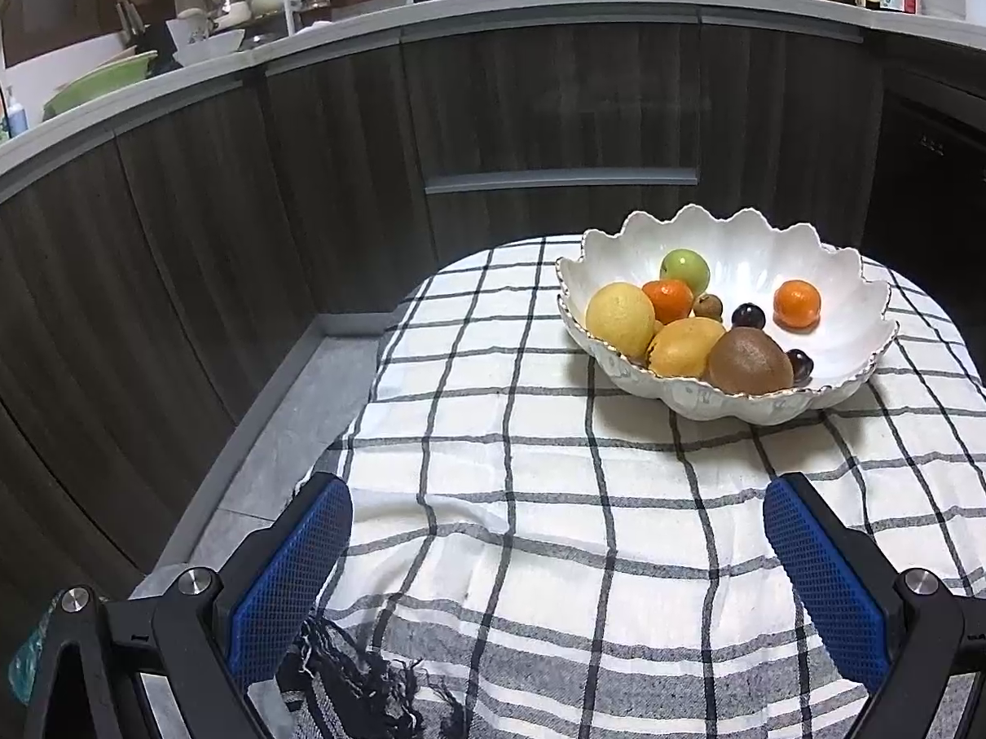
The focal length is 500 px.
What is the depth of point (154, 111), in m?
0.620
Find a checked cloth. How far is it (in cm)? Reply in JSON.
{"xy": [561, 631], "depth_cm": 23.1}
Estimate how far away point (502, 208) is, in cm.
106.8
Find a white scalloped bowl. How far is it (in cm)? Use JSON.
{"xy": [750, 256], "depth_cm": 48.8}
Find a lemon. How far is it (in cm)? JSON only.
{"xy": [619, 314], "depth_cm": 37.1}
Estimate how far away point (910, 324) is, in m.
0.424
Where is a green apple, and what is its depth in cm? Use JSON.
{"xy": [687, 267], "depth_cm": 44.7}
